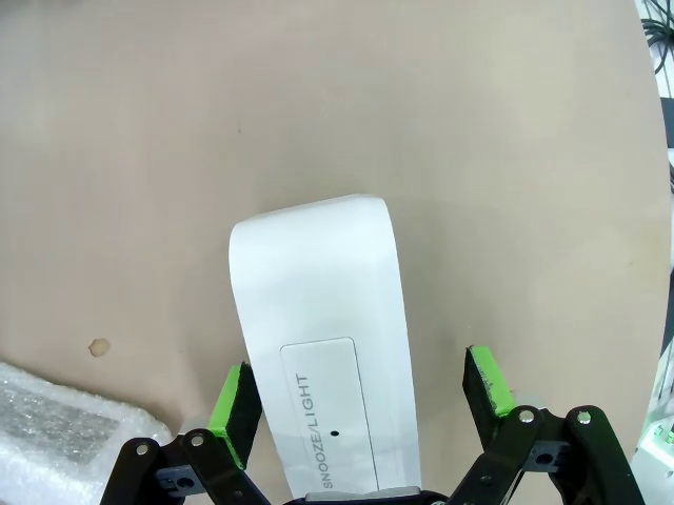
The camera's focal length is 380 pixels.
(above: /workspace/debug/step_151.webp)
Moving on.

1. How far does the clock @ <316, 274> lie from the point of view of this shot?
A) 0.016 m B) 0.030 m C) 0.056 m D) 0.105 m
D)
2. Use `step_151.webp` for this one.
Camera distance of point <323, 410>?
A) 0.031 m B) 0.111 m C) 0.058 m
B)
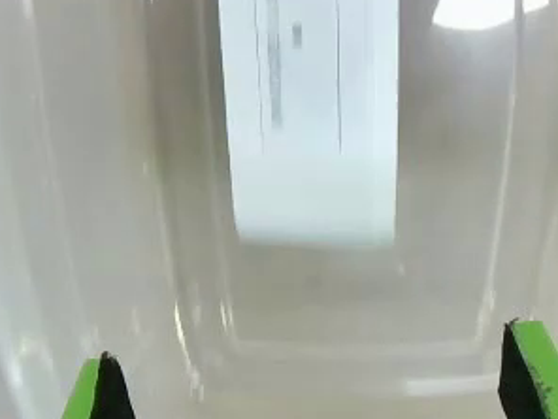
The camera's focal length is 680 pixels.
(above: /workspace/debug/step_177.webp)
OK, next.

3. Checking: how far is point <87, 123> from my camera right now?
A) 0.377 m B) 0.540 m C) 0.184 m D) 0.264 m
D)
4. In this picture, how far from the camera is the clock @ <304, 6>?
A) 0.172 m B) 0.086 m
A)
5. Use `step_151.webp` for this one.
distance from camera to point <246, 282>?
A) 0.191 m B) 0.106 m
B)
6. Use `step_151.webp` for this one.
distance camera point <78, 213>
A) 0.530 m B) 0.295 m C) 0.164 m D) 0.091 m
C)
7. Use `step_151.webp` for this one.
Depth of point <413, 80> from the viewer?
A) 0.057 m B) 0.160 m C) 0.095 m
B)
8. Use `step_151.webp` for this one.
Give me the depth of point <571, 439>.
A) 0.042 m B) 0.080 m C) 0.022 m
B)
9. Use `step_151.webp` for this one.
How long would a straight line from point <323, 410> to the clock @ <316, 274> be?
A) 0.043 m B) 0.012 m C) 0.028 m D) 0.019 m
A)
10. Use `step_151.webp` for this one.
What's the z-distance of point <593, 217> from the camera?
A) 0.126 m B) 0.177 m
B)
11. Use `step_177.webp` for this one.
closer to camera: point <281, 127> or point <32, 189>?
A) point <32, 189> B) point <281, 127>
B)
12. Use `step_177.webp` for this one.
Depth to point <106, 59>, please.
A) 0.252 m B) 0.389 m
A)
